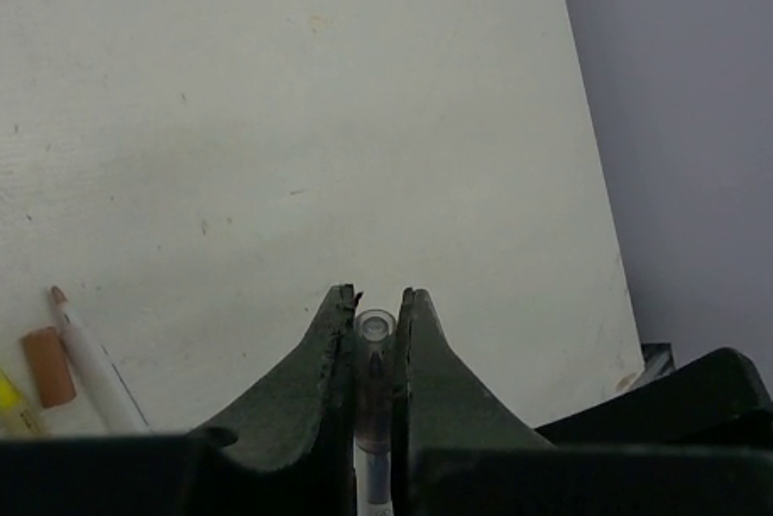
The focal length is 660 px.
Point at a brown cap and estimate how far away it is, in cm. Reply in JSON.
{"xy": [44, 354], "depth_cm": 25.9}
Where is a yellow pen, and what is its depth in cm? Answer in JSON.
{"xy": [16, 413], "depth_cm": 24.8}
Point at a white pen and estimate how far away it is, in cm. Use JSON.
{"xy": [102, 379], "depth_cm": 27.4}
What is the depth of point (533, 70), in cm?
60.2
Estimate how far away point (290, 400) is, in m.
0.085
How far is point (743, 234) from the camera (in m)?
0.671
